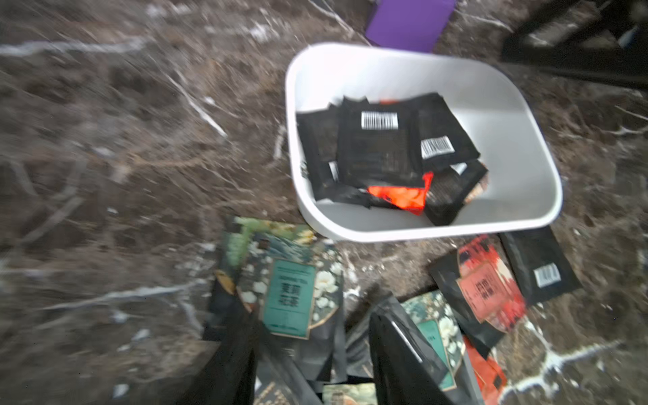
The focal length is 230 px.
(1) The surface at <97, 63> is less than 9 cm from camera, true?
Solution: no
(2) For this image, determine the depth of the surface at <86, 197>. No need to be exact.
Solution: 18 cm
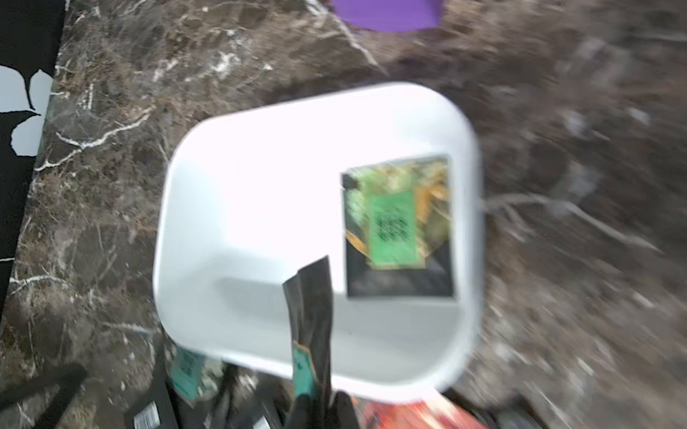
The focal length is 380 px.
(3) The surface at <238, 253> is less than 10 cm from camera, true?
Solution: no
(4) For this image, determine the depth of the surface at <229, 70>. No need to be exact.
Solution: 38 cm
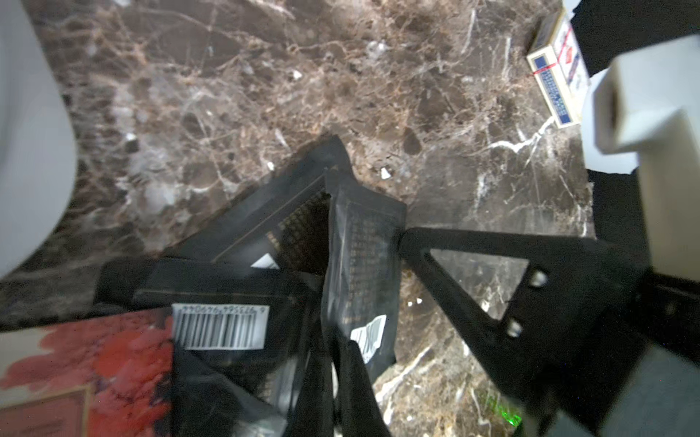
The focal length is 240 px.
(5) The surface at <528, 212> is less than 43 cm from camera, true?
Solution: yes
(6) For this image, determine the depth of the surface at <77, 229>. No need to be exact.
Solution: 8 cm
